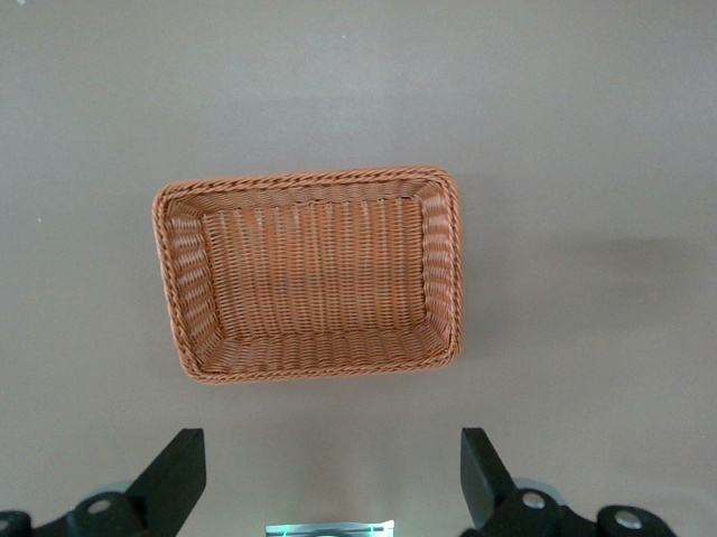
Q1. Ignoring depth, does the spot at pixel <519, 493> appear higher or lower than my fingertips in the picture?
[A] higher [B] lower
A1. B

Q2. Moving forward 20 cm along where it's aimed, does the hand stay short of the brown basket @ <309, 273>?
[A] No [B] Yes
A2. B

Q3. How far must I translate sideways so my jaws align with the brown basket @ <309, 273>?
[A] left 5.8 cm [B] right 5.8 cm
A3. A

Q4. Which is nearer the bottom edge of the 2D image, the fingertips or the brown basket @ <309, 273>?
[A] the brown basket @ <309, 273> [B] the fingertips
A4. B

